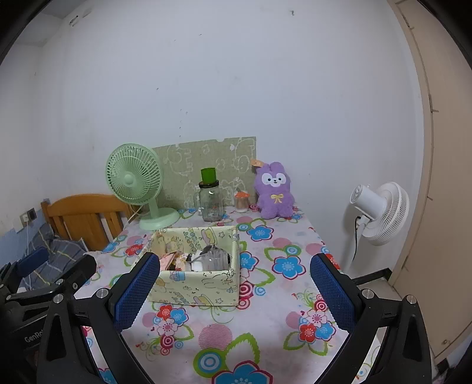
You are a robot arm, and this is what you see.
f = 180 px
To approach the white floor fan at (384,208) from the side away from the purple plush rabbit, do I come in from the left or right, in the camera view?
right
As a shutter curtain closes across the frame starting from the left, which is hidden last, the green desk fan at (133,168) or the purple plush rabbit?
the purple plush rabbit
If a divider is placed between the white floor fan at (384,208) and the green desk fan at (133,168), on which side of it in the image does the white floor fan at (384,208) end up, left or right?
right
